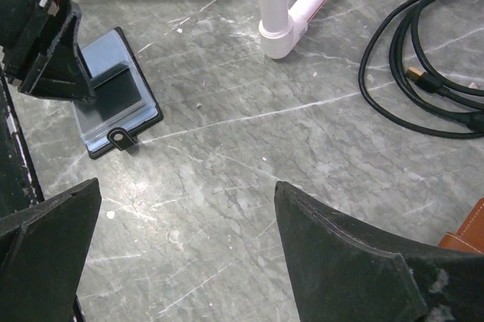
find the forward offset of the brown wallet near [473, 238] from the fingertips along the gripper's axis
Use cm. 2.1 centimetres
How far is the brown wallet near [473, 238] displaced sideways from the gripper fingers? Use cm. right 22.3 centimetres
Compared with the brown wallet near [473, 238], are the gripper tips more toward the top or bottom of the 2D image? top
